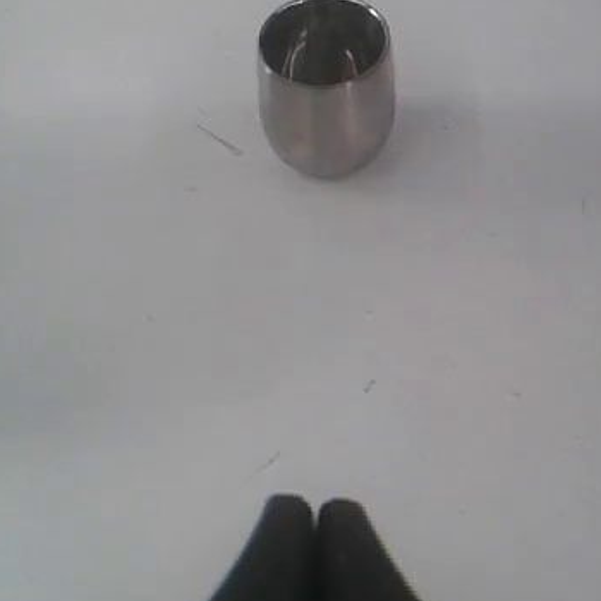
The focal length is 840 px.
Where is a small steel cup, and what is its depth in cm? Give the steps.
Pixel: (327, 57)
Opposite edges: (260, 86), (394, 86)
Size in pixels = 394 - 260 = 134 px
Real size ≈ 6.9 cm
Depth = focal length · real size / size in pixels = 840 · 6.9 / 134 = 43.3 cm
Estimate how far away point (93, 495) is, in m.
0.398
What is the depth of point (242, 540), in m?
0.379
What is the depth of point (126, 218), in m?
0.479
